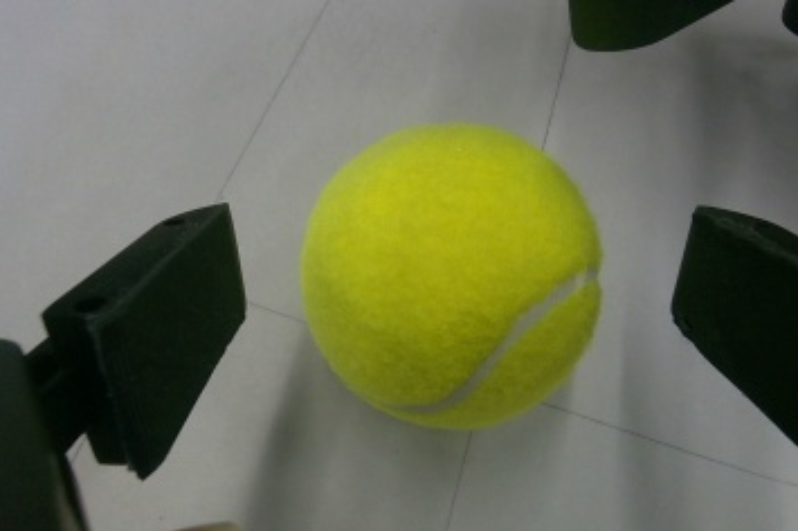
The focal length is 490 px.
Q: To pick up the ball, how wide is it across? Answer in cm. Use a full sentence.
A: From the image, the width of the ball is estimated at 5.7 cm.
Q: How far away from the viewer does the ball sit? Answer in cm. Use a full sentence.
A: From the lens, the ball is about 8.1 cm away.
